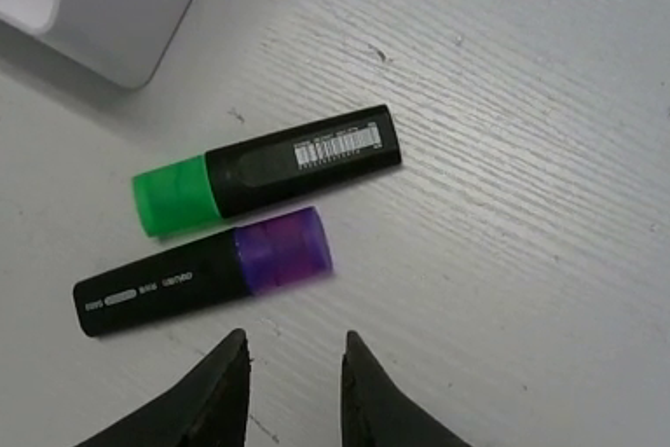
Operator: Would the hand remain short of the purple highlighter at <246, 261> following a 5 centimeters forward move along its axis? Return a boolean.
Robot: true
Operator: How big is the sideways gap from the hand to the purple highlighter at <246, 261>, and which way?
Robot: left by 2.3 centimeters
